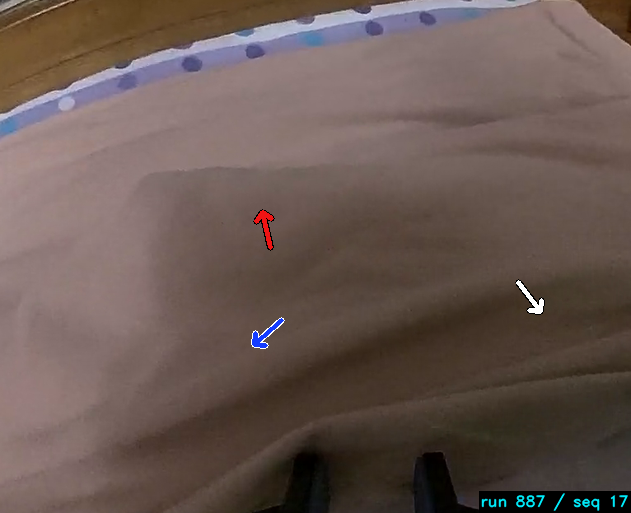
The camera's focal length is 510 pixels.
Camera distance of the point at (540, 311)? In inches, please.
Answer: 6 inches
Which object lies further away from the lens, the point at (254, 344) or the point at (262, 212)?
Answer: The point at (262, 212)
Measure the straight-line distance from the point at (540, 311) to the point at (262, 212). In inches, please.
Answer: 4 inches
